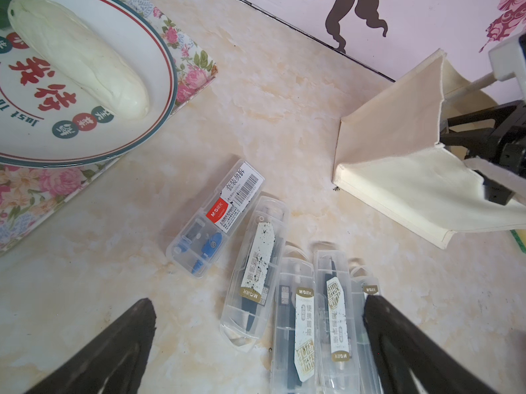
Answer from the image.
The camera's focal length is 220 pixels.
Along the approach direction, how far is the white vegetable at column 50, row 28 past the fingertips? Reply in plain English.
Looking down the gripper's axis, the fingertips are behind the white vegetable at column 50, row 28 by 15.0 centimetres.

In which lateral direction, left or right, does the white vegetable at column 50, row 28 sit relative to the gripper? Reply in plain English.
To bring the tool in line with the white vegetable at column 50, row 28, nudge it left.

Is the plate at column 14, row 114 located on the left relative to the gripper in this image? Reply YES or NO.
YES

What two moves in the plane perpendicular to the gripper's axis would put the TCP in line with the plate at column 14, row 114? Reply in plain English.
The in-plane displacement from the gripper axis to the plate at column 14, row 114 amounts to 20.4 centimetres to the left and 5.5 centimetres up.

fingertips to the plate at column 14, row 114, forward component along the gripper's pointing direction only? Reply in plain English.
To be level with the plate at column 14, row 114, the gripper must still advance 13.0 centimetres.

